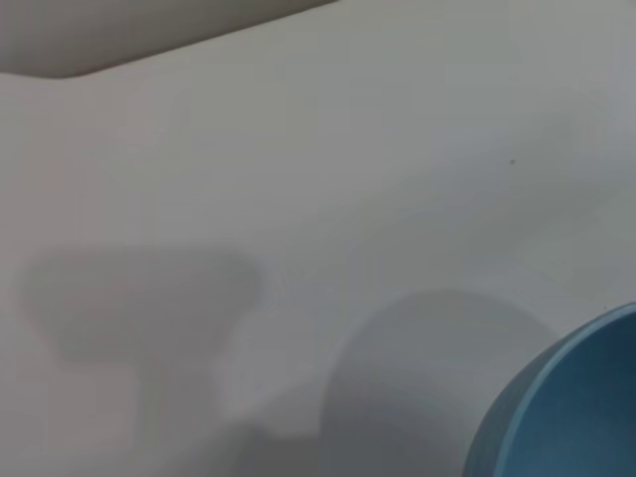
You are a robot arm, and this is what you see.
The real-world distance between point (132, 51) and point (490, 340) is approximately 27.0 centimetres.
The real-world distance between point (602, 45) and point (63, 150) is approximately 36.5 centimetres.
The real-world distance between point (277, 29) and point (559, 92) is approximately 18.9 centimetres.
